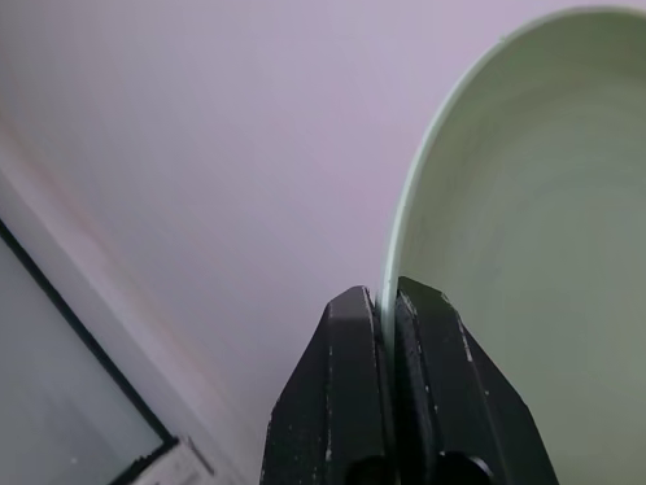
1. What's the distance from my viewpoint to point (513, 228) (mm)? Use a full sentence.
Point (513, 228) sits 132 millimeters from the camera.
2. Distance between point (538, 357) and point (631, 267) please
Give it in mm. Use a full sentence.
The real-world distance between point (538, 357) and point (631, 267) is approximately 41 millimeters.
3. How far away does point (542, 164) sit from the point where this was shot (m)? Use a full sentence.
The distance between the lens and point (542, 164) is 0.135 meters.
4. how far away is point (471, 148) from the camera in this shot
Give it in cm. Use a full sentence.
From the lens, point (471, 148) is about 12.2 centimeters away.
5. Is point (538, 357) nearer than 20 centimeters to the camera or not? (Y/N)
Y.
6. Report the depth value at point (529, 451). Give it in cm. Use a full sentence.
The estimated depth of point (529, 451) from the camera is 6.1 centimeters.
